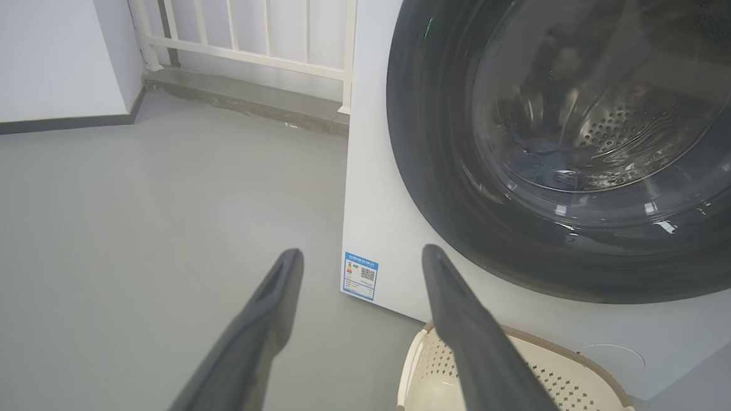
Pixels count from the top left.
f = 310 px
Does this frame include the smooth grey floor? Yes or no?
yes
Please verify whether the lens is less than 26 cm from the surface at (364, 123). Yes or no?
no
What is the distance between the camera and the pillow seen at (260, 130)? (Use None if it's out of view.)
None
What is the distance between the camera and the surface at (175, 68)?
The surface at (175, 68) sits 159.5 cm from the camera.
Can you tell how far the dark skirting strip is from the camera? (Use None if it's out of view.)
Looking through the camera, the dark skirting strip is about 116.6 cm away.
